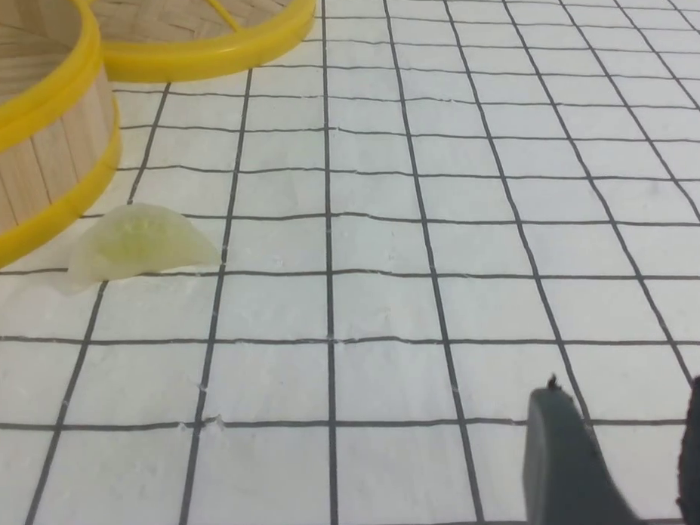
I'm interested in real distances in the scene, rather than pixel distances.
Calculate the distance from the spot at pixel x=123, y=429 to the spot at pixel x=132, y=211. No need to be exact. 10 cm
Checking: how far is the spot at pixel x=402, y=398 from the spot at pixel x=676, y=44? No need to be exact. 38 cm
Work out how far the spot at pixel x=676, y=44 is from the camera's viewpoint. No need to be exact. 49 cm
What depth would a depth sensor at the camera report for the spot at pixel x=402, y=398? No need to be exact. 25 cm
What depth does the camera see the spot at pixel x=237, y=54 at? No need to be exact. 43 cm
I'm wondering how far the spot at pixel x=260, y=118 is from the spot at pixel x=237, y=54. No need to be exact. 6 cm
Ranking the spot at pixel x=132, y=211 and the spot at pixel x=260, y=118 by distance from the camera, which comes out farther? The spot at pixel x=260, y=118
Guess how far the spot at pixel x=592, y=121 is from the lens. No need to be exact. 41 cm
